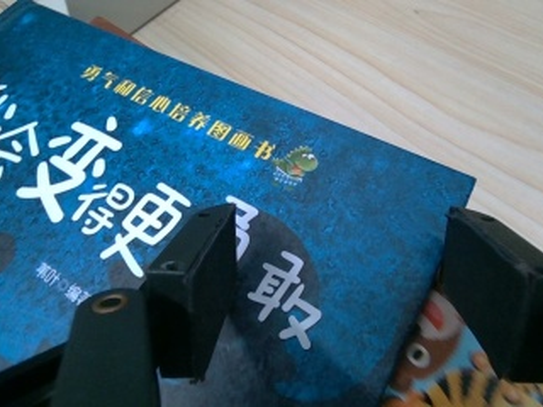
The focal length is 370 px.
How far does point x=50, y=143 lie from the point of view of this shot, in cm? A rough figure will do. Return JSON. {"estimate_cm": 13}
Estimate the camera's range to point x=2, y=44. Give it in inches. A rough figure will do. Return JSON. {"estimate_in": 7}
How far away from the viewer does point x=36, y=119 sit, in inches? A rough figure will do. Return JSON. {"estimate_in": 5}
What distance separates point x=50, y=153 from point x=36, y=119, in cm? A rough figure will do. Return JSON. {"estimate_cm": 2}
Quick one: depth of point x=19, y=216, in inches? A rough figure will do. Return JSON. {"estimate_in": 4}
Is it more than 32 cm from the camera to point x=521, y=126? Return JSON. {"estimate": false}
